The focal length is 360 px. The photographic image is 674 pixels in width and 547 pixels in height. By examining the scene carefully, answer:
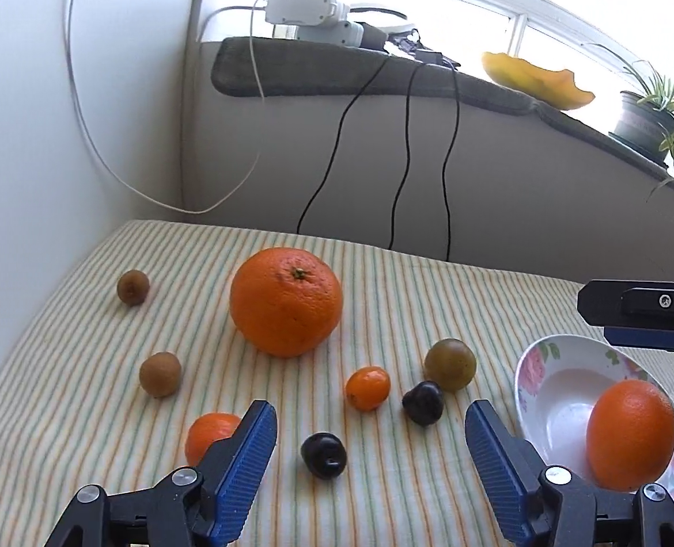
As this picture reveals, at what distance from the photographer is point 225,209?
1.603 ft

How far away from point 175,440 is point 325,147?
1.237ft

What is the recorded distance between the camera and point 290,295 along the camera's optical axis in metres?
0.20

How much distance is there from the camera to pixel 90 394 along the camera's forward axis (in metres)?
0.17

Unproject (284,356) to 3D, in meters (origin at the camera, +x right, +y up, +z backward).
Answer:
(-0.033, -0.051, -0.214)

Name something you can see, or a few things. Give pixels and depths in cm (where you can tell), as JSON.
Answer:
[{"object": "small orange fruit", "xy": [368, 387], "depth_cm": 19.1}, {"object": "flowered white plate", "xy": [545, 375], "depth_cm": 20.9}, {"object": "potted plant", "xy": [649, 116]}, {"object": "green plum", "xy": [450, 363], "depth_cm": 20.6}, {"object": "white wall", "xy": [4, 133]}, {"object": "windowsill", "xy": [378, 81], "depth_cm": 39.1}]

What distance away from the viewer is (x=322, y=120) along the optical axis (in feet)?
1.38

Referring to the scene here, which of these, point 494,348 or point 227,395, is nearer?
point 227,395

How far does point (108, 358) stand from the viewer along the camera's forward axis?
7.69 inches

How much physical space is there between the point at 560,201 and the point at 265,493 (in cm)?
53.6

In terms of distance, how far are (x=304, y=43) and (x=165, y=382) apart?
411 millimetres

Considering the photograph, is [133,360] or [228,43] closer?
[133,360]

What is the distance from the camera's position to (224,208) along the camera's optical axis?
488 millimetres

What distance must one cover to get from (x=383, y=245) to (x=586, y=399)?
1.140 ft

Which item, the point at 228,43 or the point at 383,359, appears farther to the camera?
the point at 228,43

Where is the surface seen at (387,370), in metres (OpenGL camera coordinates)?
(0.033, -0.063, -0.225)

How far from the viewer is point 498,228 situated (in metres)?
0.49

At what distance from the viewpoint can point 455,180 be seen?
1.497ft
